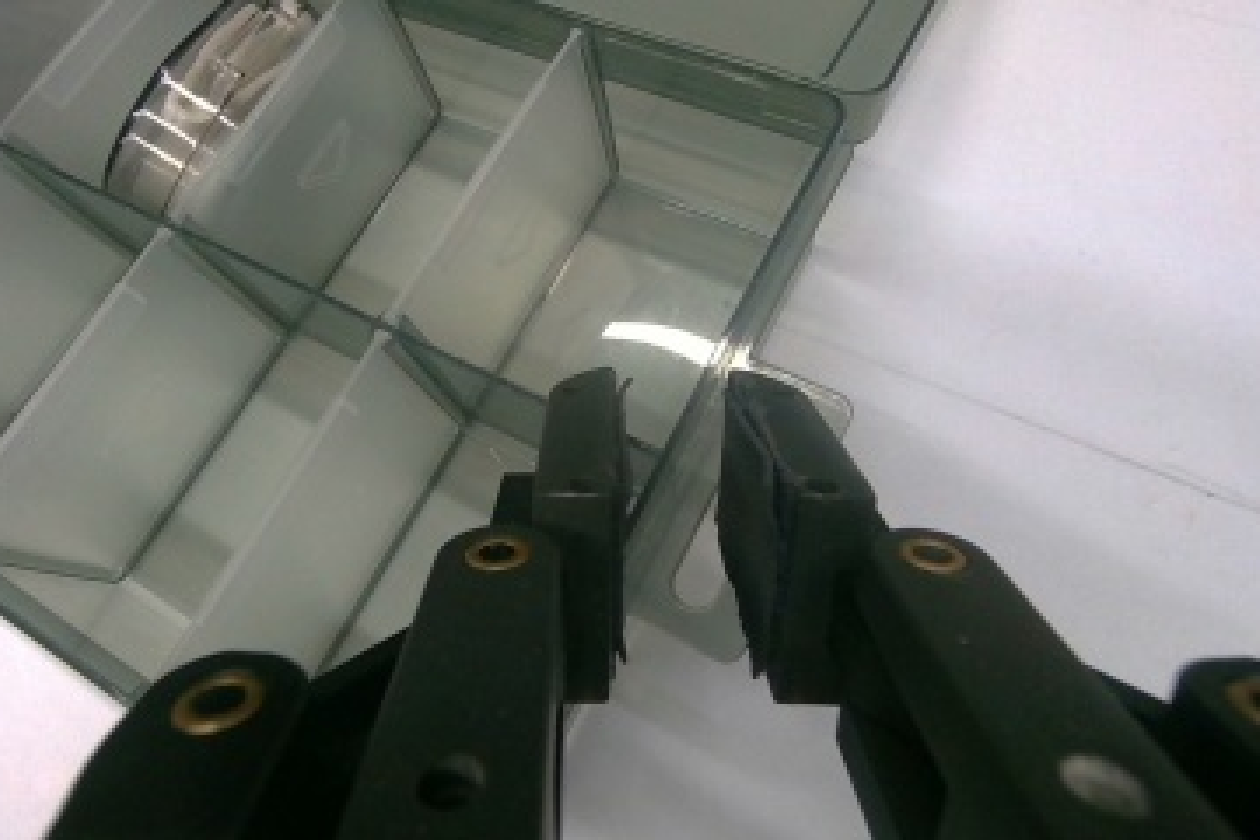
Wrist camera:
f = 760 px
Need to know how long the divider at (75, 488) is before moving on. Measure in cm. No need to be exact. Digits only.
6
From the camera, how far is the divider at (75, 488)? Measure in cm. No need to be exact. Digits only.
13
